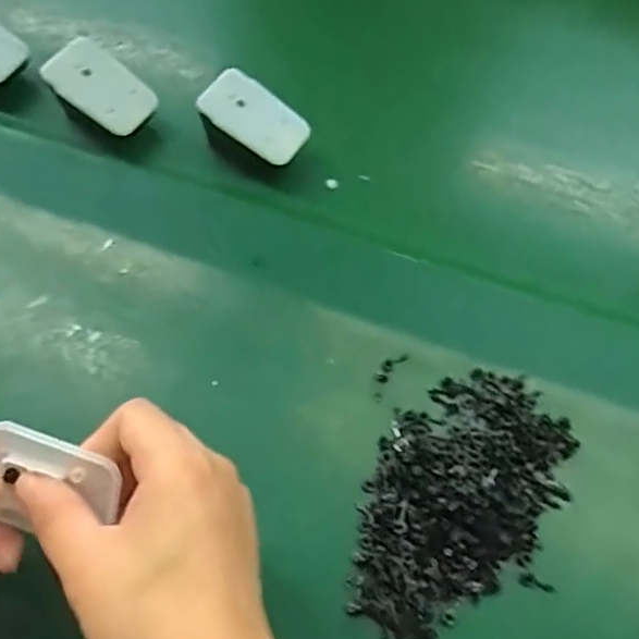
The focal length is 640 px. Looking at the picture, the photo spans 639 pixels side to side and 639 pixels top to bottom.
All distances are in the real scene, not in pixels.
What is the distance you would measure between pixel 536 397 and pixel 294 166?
0.676 feet

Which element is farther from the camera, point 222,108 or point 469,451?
point 222,108

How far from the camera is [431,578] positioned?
12.52 inches

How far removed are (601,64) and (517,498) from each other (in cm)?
59.9

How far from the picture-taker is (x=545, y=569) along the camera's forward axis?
1.083 feet

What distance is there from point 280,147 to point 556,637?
12.39 inches

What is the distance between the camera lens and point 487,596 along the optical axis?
324 millimetres

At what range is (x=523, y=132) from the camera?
852 millimetres

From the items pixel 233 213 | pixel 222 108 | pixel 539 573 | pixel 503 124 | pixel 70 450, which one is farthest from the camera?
pixel 503 124

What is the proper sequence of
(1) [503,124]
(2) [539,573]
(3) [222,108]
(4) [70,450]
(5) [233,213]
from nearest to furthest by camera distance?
(4) [70,450], (2) [539,573], (3) [222,108], (5) [233,213], (1) [503,124]

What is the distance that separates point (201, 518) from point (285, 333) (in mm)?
164

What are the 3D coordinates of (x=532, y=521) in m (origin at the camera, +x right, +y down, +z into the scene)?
(0.110, 0.104, 0.336)

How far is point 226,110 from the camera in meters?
0.40

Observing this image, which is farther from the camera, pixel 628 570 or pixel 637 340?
pixel 637 340

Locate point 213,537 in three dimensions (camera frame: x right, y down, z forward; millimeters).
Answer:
(-36, 74, 221)

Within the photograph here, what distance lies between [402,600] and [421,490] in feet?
0.17

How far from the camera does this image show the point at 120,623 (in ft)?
0.69

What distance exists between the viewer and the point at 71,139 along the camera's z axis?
42.8 centimetres

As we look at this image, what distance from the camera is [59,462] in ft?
0.84

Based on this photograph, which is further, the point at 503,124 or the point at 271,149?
the point at 503,124

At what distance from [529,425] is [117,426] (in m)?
0.22

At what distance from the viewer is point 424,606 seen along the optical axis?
1.033ft

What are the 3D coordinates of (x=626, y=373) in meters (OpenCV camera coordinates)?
(0.204, 0.036, 0.429)
